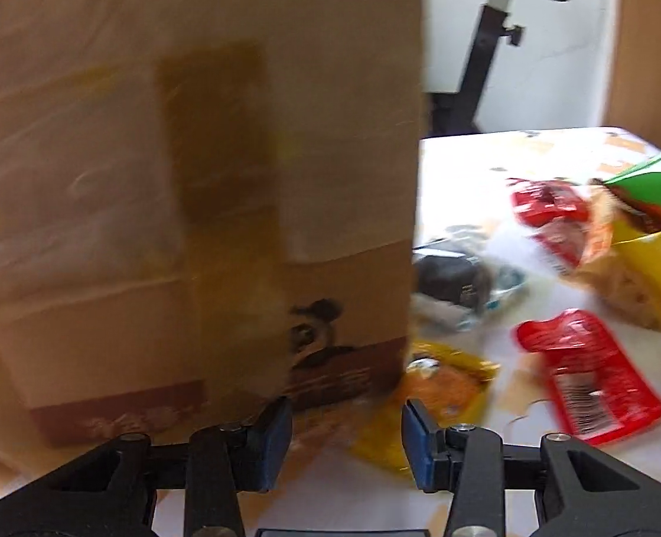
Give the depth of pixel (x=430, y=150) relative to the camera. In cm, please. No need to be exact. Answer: It's about 43 centimeters away.
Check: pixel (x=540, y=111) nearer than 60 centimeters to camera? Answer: no
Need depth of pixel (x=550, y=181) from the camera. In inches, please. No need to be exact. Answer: Roughly 13 inches from the viewpoint.
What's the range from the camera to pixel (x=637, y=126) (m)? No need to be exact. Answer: Pixel (x=637, y=126) sits about 0.54 meters away.
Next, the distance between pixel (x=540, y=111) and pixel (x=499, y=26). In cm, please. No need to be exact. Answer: 40 centimeters
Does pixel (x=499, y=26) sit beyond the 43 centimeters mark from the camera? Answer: yes
